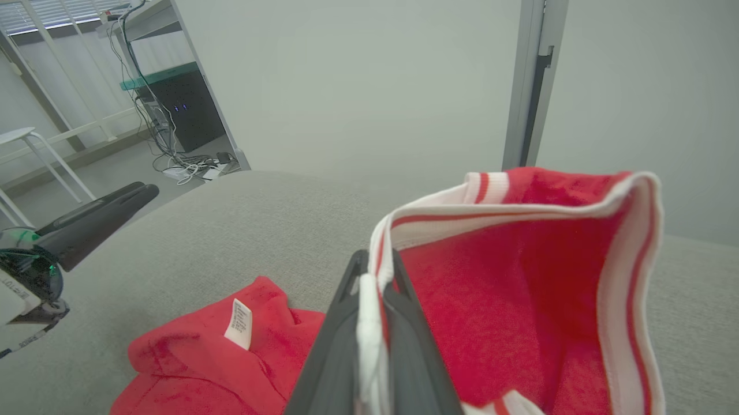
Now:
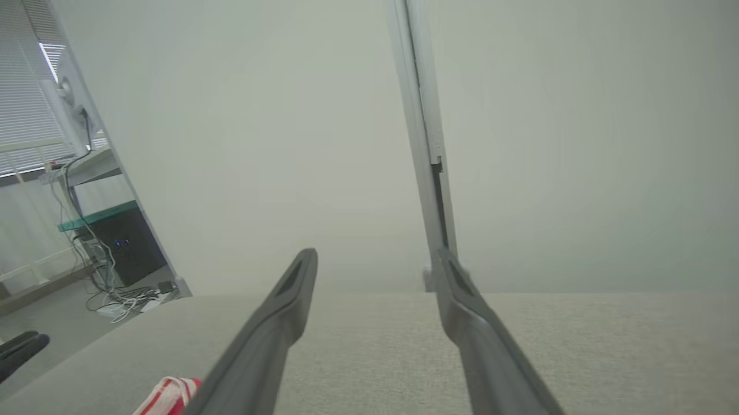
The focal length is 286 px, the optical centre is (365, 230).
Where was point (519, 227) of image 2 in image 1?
[618, 151]
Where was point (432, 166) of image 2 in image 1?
[538, 57]
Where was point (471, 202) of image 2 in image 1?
[572, 111]
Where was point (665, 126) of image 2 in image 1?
out of view
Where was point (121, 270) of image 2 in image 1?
[181, 135]
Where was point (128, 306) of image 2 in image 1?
[191, 171]
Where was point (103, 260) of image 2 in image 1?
[164, 124]
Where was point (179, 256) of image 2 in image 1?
[239, 128]
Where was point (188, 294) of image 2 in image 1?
[247, 167]
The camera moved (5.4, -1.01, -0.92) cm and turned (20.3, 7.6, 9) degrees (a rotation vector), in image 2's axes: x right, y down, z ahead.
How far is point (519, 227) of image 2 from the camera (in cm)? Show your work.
Match in image 1: (618, 151)
Lens distortion: too large to triangulate
Depth by eye ≈ 60.9 cm
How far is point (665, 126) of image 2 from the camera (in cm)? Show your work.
Match in image 1: out of view, so can't triangulate
Depth by eye ≈ 45.5 cm
